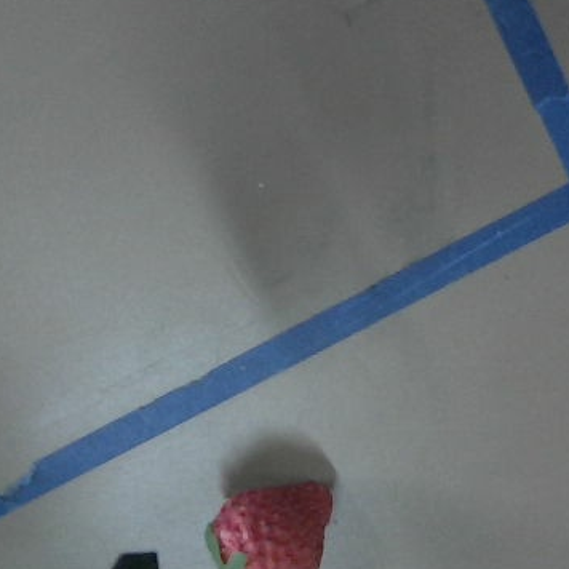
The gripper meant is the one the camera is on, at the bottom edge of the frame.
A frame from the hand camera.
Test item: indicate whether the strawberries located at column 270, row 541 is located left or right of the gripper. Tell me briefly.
Going by the photo, left.
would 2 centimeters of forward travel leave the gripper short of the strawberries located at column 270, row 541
yes
